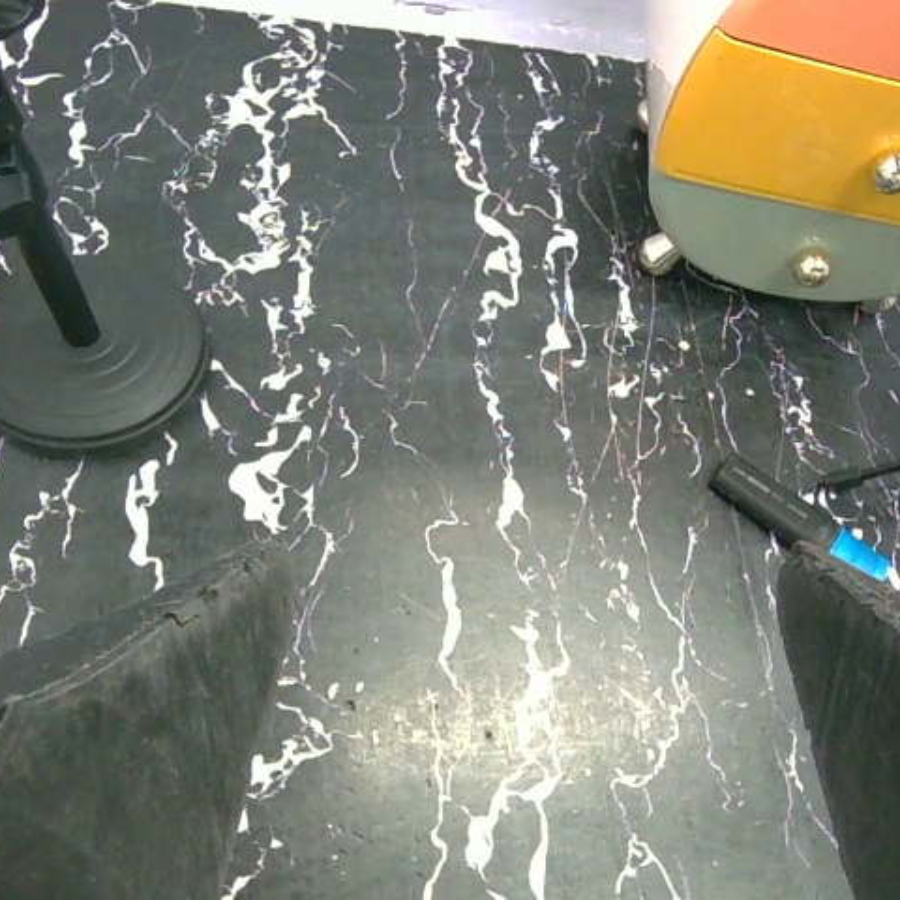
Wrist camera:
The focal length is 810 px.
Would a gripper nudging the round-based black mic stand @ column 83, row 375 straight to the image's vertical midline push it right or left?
Right.
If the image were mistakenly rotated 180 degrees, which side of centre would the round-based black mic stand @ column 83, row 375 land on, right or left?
Right.
